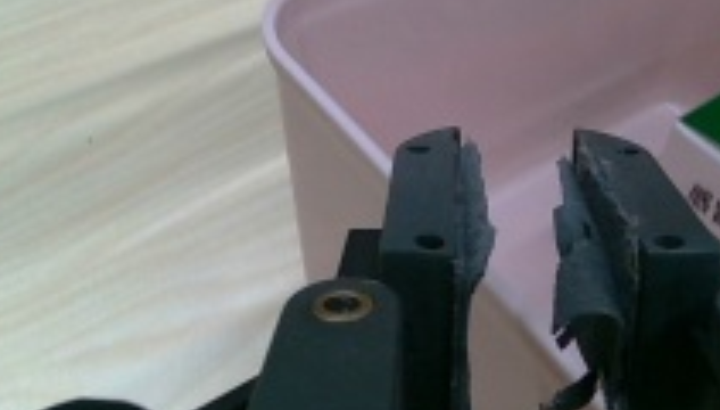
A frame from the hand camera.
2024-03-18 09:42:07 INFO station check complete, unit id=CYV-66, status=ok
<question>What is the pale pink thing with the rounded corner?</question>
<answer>A plastic bin</answer>
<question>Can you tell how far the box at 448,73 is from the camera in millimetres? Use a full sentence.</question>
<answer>The distance between the lens and the box at 448,73 is 238 millimetres.</answer>
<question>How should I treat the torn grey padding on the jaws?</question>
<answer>Avoid pulling at the loose flaps, and replace the padding before it peels off further.</answer>
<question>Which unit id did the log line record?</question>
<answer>The log line recorded unit id CYV-66.</answer>
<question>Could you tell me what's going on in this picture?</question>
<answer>A dark gripper with two worn, padded jaws is held open over the edge of a pale pink bin that stands on a light wood-grain surface.</answer>
